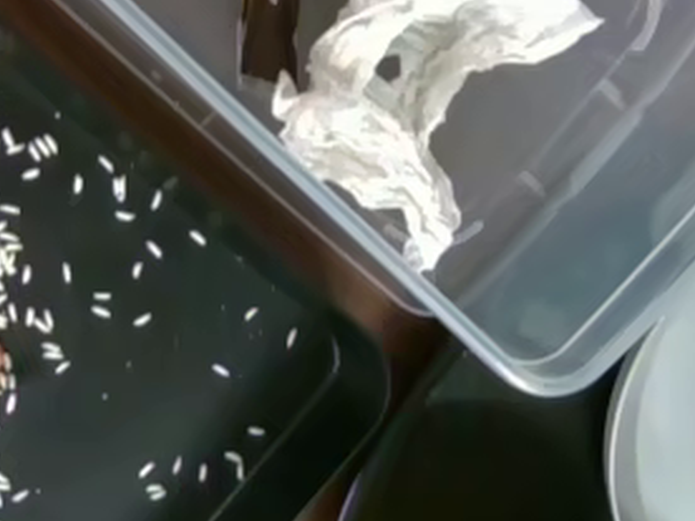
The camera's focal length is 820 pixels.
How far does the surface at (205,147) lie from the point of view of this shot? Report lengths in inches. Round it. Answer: ~12 in
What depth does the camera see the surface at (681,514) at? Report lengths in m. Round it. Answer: ~0.35 m
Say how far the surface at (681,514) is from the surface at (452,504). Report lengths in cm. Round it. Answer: ~11 cm
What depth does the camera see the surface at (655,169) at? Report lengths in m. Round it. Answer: ~0.28 m
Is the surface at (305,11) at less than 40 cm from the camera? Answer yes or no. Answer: yes
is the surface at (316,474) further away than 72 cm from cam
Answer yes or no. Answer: no
